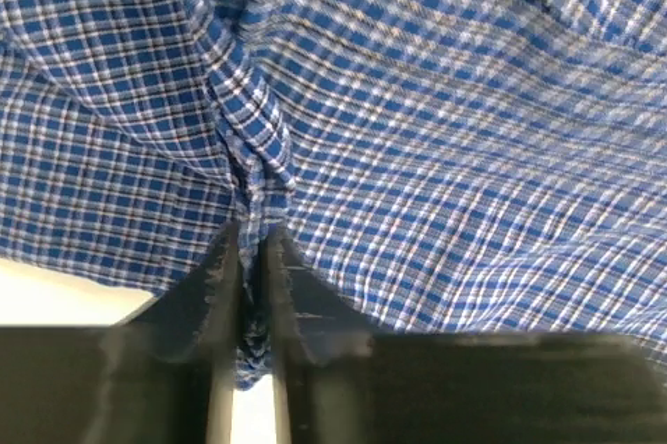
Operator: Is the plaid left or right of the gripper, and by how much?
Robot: left 2 inches
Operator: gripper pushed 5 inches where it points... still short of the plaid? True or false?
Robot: false
